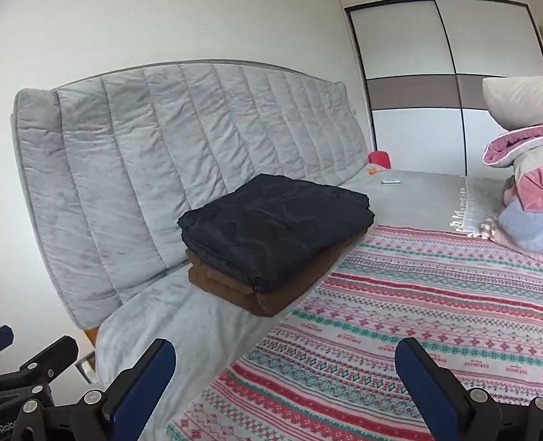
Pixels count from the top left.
Question: The patterned blanket at (414,327) is it farther from camera than the spot at pixel (323,156)? Write 1 for yes and 0 for no. Don't guess: give "can't see it" if it isn't shown.
Answer: 0

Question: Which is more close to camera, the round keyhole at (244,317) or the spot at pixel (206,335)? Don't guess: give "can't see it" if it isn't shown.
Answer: can't see it

Question: Estimate depth: the spot at pixel (358,427). (in inches) Roughly is fine.
Answer: Roughly 10 inches

